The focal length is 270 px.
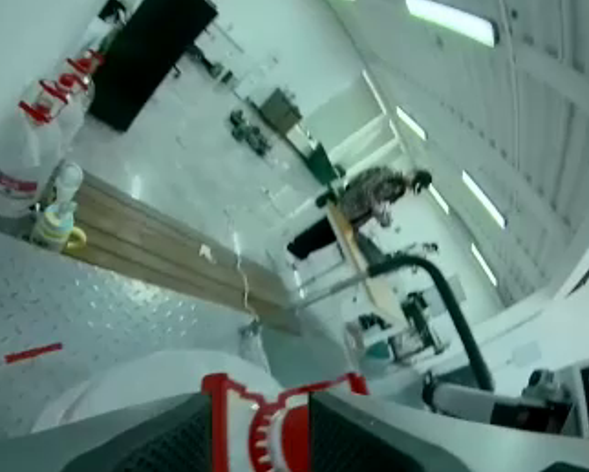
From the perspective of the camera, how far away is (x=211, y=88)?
431.2 cm

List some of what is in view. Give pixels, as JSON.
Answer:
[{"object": "water jug", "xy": [127, 385]}]

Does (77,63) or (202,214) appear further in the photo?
(202,214)

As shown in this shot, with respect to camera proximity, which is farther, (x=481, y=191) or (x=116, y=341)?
(x=481, y=191)

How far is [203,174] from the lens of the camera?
2402mm

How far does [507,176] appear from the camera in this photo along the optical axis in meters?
3.58

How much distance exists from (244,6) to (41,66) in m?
4.88

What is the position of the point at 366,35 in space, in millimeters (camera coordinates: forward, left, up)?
(4762, -1464, 3869)

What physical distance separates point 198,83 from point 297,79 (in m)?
2.46

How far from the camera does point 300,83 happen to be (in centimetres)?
568.6

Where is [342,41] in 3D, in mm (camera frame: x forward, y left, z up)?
(5217, -1087, 4070)

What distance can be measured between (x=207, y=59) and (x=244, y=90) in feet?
3.29

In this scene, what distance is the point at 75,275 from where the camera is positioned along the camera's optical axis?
20.86 inches

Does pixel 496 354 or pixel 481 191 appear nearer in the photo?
pixel 496 354

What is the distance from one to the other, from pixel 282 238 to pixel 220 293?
1.69 meters

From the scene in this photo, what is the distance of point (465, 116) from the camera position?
372.7cm

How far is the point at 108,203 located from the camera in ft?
3.74

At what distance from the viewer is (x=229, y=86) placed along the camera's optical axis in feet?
17.18
